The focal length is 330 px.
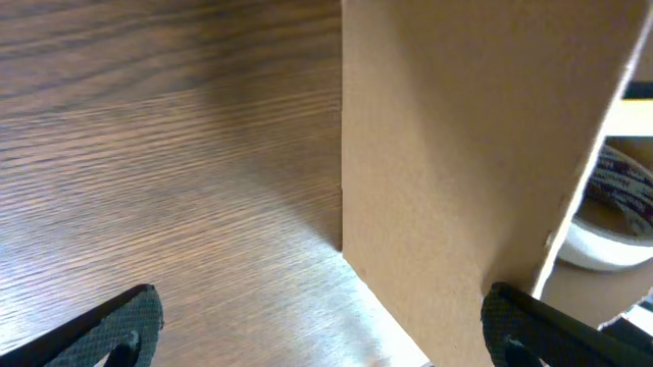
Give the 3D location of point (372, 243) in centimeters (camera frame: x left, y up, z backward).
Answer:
(-2.2, -2.8, -16.0)

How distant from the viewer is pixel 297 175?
6.27 inches

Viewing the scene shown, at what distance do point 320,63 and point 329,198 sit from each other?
6.8 cm

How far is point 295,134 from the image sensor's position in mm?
149

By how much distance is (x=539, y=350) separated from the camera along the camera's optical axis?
0.072 meters

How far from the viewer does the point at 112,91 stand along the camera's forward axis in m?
0.111

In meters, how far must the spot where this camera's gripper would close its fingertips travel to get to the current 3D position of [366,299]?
0.144

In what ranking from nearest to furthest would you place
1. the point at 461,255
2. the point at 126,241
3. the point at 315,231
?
the point at 461,255
the point at 126,241
the point at 315,231

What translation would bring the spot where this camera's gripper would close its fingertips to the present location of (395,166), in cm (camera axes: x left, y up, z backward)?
(-2.7, 4.0, -3.1)

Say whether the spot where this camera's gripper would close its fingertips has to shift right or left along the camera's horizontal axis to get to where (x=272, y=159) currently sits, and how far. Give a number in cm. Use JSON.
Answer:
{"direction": "left", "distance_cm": 2.4}

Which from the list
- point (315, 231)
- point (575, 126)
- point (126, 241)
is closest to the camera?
point (575, 126)

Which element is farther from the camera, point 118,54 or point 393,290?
point 393,290

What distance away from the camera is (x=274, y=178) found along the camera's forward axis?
15.4cm

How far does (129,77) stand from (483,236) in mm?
125

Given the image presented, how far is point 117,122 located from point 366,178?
0.099 metres

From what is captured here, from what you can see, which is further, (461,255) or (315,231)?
(315,231)

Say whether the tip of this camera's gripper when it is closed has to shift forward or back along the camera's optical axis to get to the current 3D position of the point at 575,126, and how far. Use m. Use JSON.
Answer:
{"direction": "back", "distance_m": 0.029}

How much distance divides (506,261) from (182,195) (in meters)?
0.121

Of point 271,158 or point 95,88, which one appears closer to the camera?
point 95,88

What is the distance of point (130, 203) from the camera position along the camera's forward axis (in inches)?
5.10

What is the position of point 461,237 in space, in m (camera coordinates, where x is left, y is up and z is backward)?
(-0.042, -0.017, -0.104)

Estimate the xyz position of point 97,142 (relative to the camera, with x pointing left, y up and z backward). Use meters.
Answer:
(0.081, 0.015, -0.115)

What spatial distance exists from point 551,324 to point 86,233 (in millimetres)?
152

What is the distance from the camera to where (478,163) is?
9.1 cm

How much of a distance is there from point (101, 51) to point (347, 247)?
14.3 cm

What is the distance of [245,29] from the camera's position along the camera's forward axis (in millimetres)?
121

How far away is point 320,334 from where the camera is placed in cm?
22.3
